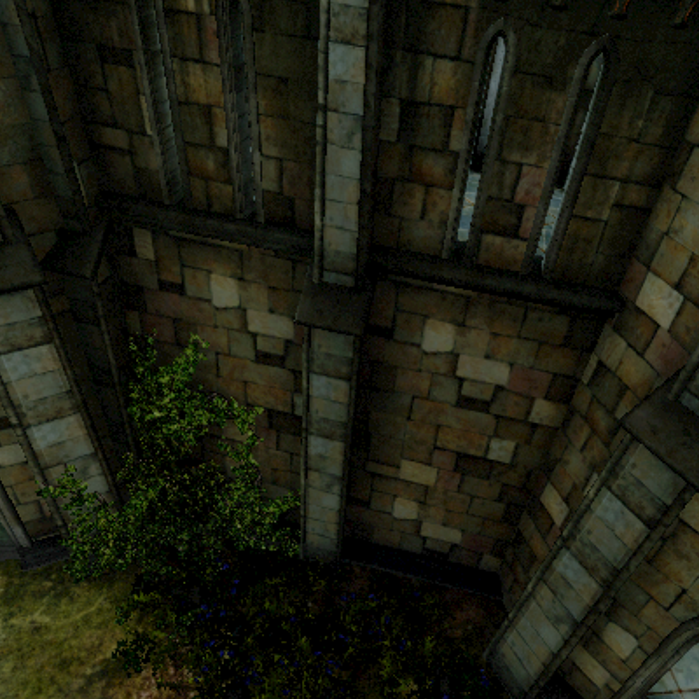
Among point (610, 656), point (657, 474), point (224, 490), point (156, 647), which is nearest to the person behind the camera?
point (657, 474)

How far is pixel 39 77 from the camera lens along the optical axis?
658 centimetres

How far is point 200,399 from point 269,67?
5.01 m

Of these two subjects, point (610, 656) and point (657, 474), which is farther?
point (610, 656)

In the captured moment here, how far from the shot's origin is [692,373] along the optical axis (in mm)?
5197

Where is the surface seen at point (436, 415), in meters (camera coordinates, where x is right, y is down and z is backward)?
(1.31, 0.99, -8.19)

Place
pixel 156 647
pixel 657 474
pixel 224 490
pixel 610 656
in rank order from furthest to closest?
pixel 224 490
pixel 156 647
pixel 610 656
pixel 657 474

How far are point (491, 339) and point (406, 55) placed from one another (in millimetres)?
3480

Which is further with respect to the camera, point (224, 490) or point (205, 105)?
point (224, 490)

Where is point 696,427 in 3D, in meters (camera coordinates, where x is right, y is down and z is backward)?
(3.46, 0.78, -5.23)

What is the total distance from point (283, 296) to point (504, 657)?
21.2 feet

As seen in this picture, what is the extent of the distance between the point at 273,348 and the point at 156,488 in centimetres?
323

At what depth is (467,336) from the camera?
290 inches

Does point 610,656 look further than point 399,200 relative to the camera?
Yes

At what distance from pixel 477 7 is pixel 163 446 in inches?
304

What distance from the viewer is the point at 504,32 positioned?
5.35 m

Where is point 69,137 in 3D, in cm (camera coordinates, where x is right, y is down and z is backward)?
(-327, -248, -708)

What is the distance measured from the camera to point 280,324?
8116mm

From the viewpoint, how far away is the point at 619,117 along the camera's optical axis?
549 centimetres

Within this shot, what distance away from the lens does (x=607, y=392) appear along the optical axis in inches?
266

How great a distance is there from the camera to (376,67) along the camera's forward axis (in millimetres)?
5594

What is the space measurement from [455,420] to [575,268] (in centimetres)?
283

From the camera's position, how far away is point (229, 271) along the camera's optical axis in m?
7.89
